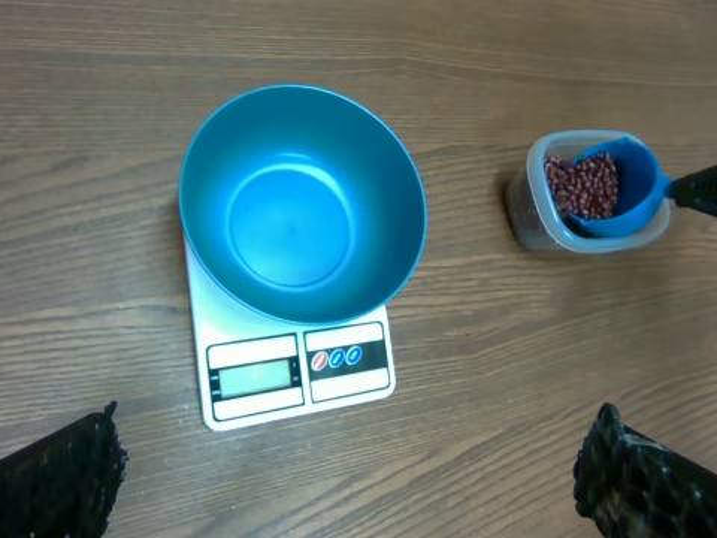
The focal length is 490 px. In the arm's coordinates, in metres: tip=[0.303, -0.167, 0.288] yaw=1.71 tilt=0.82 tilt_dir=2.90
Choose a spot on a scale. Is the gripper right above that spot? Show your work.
Scale: at (284, 371)
Where the gripper would land: (215, 421)
Gap right in the picture ≈ 0.048 m
Gap up in the picture ≈ 0.037 m
Picture right, in the arm's axes = (cos(yaw), sin(yaw)) = (cos(1.71), sin(1.71)) = (-0.139, 0.990)
Picture up, in the arm's axes = (-sin(yaw), cos(yaw)) = (-0.990, -0.139)
Move = gap right × picture right + gap up × picture up = 0.048 × (-0.139, 0.990) + 0.037 × (-0.990, -0.139) = (-0.043, 0.042) m
Goal = tip + move = (0.303, -0.167) + (-0.043, 0.042) = (0.260, -0.125) m
Distance to move = √((-0.043)² + 0.042²) = 0.060 m
Lined up (within 0.02 m)? 0.060 ≥ 0.02, so no
